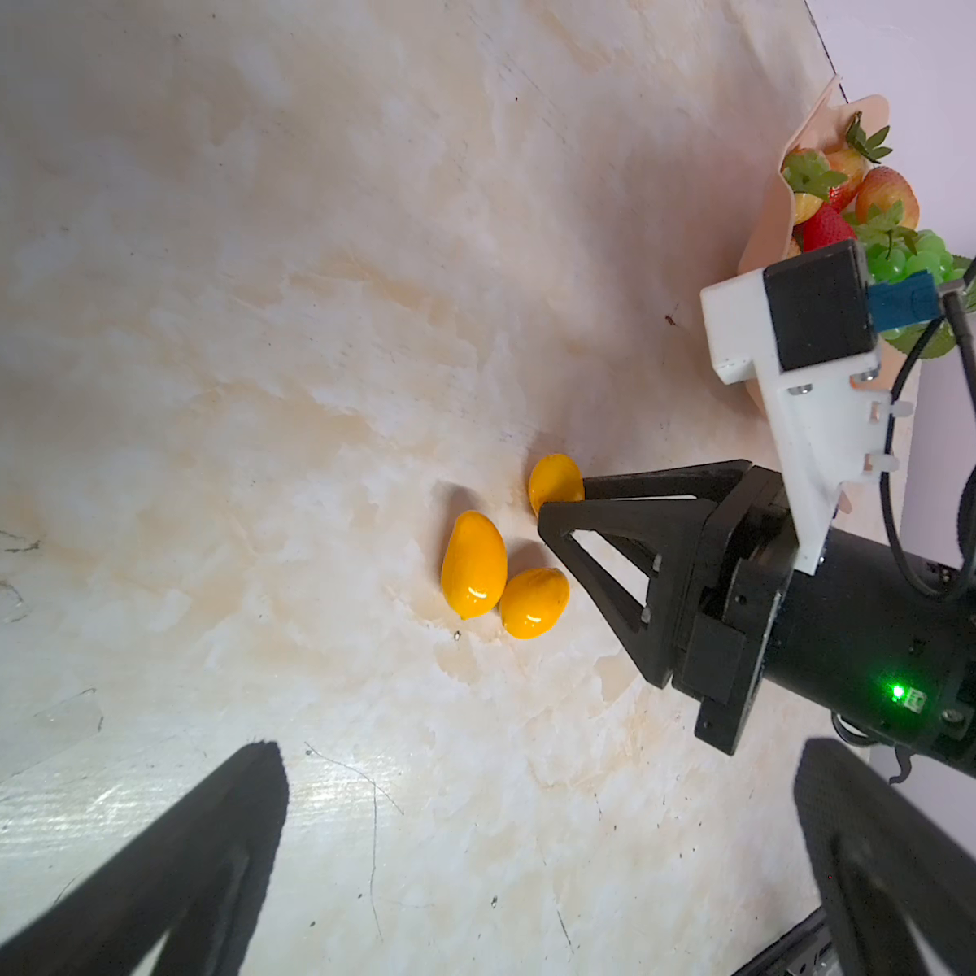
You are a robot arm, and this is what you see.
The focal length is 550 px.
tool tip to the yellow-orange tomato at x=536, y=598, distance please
13.4 cm
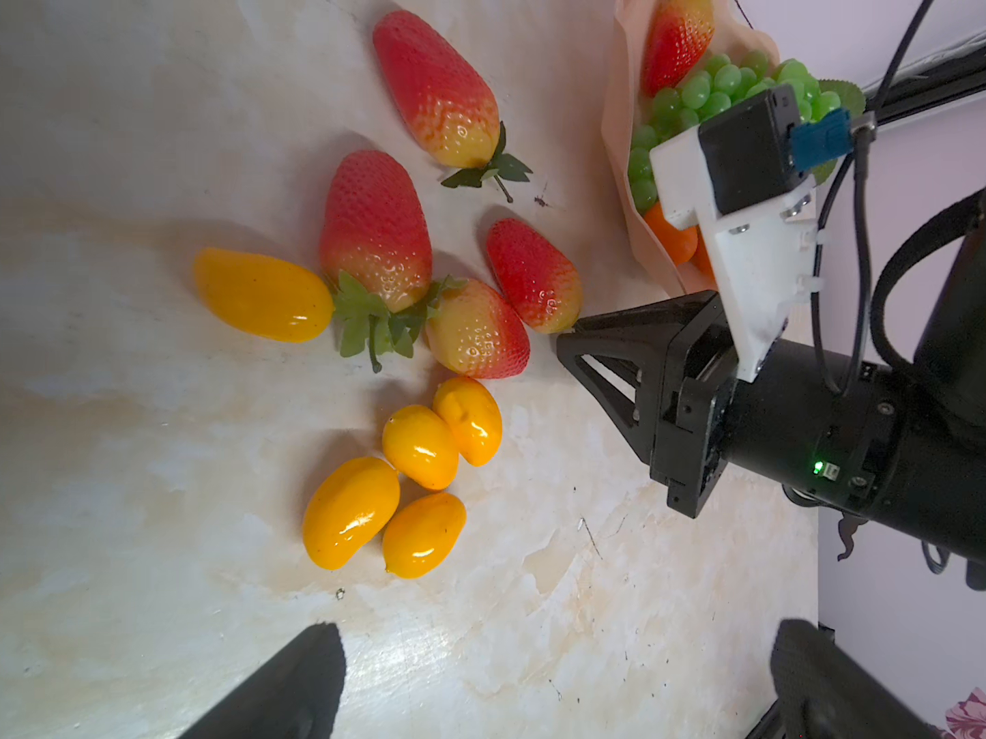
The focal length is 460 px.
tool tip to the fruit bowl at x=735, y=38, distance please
41.9 cm
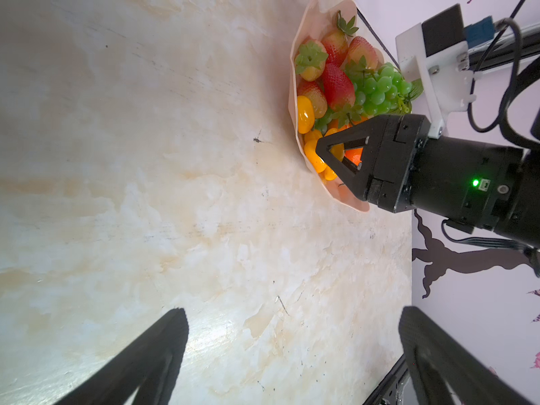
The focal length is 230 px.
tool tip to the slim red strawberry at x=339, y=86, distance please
25.6 cm
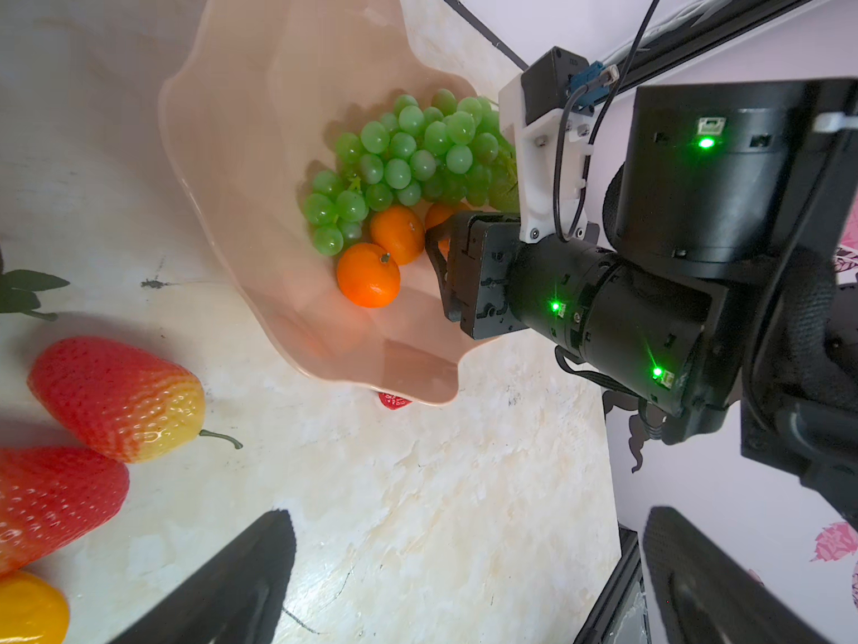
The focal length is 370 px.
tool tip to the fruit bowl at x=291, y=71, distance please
25.9 cm
